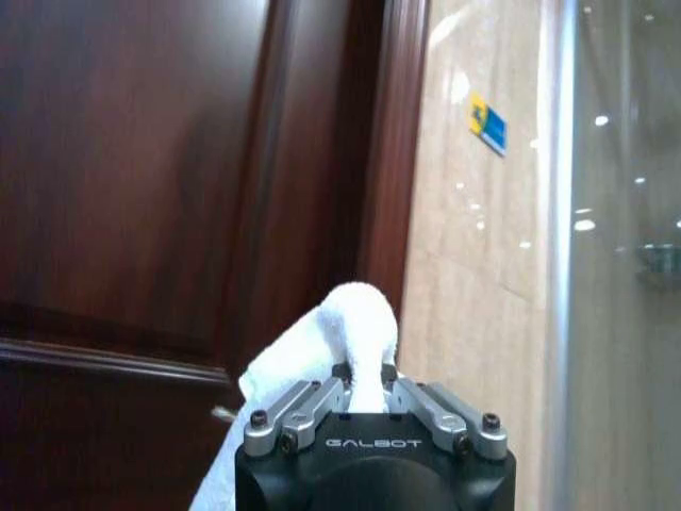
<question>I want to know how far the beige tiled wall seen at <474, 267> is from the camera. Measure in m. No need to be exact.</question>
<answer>Roughly 0.67 m.</answer>
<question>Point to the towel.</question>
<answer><347, 325></answer>
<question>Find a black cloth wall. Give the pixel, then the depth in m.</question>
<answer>I can't see the black cloth wall here.</answer>
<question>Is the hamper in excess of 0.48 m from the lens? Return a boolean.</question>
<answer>I don't see the hamper anywhere in the frame.</answer>
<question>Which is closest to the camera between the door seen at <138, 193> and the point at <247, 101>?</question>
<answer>The door seen at <138, 193> is closest.</answer>
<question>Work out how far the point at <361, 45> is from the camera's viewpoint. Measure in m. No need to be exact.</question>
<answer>The point at <361, 45> sits about 0.61 m away.</answer>
